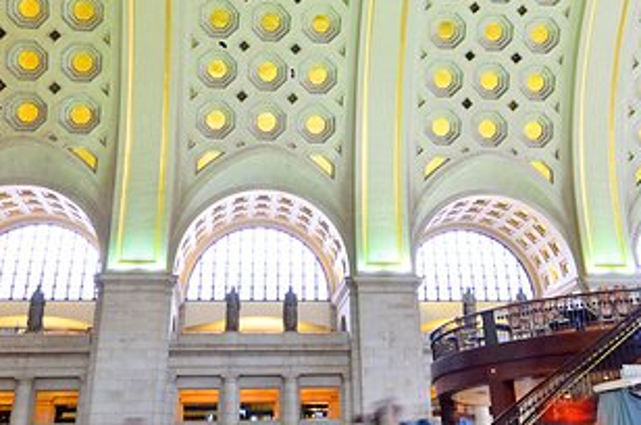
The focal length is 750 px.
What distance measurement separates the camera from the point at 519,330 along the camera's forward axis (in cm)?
1774

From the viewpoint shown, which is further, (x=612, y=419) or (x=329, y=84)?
(x=329, y=84)

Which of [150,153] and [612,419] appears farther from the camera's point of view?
[150,153]

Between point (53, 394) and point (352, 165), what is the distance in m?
10.2

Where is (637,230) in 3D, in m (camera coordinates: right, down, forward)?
(9.18, 0.44, 21.55)

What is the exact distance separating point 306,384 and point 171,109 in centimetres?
820

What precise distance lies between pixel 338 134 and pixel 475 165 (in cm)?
414

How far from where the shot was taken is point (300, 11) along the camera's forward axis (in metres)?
20.1

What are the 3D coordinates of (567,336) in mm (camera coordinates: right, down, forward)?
(5160, 2513, 15888)

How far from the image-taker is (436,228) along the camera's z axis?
24.2 m

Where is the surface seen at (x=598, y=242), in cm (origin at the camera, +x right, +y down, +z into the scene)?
(778, 77, 2092)

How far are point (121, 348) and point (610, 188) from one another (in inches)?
549

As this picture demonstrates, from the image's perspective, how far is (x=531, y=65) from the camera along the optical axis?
70.0ft

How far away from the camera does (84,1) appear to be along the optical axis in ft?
64.0

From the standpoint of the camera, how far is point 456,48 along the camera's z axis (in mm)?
20960

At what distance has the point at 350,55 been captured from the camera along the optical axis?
20.4 meters

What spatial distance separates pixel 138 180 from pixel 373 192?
20.8 ft

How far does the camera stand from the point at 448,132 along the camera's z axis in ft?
70.8

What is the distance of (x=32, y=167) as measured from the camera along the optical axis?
20676 millimetres

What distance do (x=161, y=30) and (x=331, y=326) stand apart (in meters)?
10.6

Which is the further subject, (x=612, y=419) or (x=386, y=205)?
(x=386, y=205)
